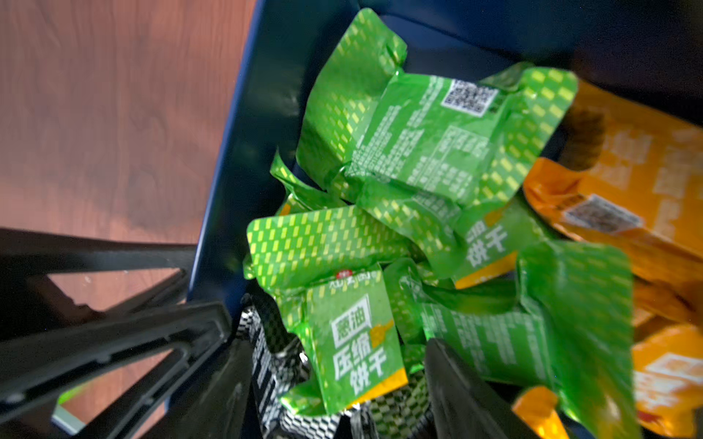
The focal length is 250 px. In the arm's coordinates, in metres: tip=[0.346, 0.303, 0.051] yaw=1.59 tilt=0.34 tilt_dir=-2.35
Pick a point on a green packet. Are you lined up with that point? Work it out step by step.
Green packet: at (426, 148)
Spot straight below the gripper: (344, 357)
Gap right in the image ≈ 0.025 m
Gap up in the image ≈ 0.073 m
Image right, in the arm's axes = (cos(yaw), sin(yaw)) = (cos(1.59), sin(1.59)) = (-0.019, 1.000)
Image up, in the arm's axes = (-sin(yaw), cos(yaw)) = (-1.000, -0.019)
Move = gap right × image right + gap up × image up = 0.025 × (-0.019, 1.000) + 0.073 × (-1.000, -0.019) = (-0.073, 0.024) m
Target = tip + move = (0.346, 0.303) + (-0.073, 0.024) = (0.273, 0.327) m
Length of the move = √((-0.073)² + 0.024²) = 0.077 m
Lined up (within 0.02 m)? 0.077 ≥ 0.02, so no
